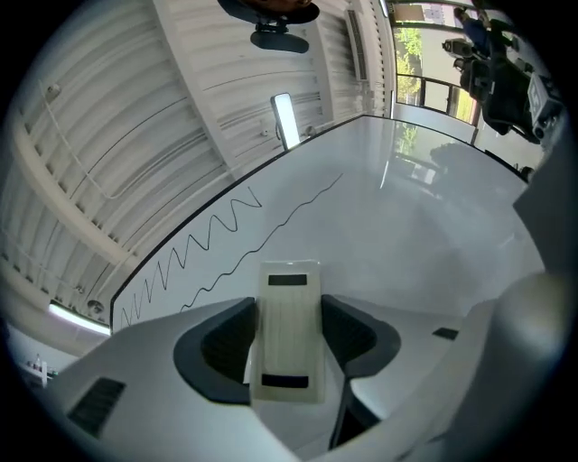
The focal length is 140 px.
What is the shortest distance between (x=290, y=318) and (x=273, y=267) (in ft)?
0.141

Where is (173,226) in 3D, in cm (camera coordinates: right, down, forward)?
(-114.9, -3.4, 110.8)

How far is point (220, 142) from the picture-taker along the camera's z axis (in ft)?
3.066

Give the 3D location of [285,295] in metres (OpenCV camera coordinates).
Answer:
(-0.004, 0.051, 0.099)

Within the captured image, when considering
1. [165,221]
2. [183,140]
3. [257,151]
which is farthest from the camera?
[257,151]

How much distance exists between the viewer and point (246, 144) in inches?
47.75

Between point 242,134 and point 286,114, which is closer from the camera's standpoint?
point 286,114

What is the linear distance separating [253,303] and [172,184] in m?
1.390

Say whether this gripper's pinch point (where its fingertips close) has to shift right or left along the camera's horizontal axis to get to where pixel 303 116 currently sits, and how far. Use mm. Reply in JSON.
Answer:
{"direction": "right", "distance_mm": 162}

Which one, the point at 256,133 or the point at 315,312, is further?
the point at 256,133

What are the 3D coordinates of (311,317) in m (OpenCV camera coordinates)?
(0.016, 0.068, 0.094)

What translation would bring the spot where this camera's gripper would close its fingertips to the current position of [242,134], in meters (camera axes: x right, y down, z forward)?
(-0.477, -0.979, 1.029)

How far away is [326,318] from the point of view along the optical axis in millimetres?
86

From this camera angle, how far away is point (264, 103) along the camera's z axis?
3.563 feet

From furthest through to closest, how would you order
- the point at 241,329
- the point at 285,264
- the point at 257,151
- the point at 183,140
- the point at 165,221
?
the point at 257,151
the point at 165,221
the point at 183,140
the point at 285,264
the point at 241,329

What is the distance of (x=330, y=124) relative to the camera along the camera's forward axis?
163.2 cm

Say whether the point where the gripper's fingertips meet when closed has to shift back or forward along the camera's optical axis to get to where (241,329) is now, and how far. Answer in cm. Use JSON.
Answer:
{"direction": "back", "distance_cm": 3.5}

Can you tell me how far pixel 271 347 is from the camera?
0.282ft

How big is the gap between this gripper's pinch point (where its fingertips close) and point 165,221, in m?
1.514

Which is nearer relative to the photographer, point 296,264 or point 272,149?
point 296,264

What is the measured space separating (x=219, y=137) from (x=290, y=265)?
4.102ft

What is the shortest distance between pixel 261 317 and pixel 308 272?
51mm

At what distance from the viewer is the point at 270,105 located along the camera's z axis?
1.135m

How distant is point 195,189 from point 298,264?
4.600ft

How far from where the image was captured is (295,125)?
1.035m

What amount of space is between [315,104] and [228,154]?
141.8 cm

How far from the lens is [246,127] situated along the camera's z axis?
3.677 feet
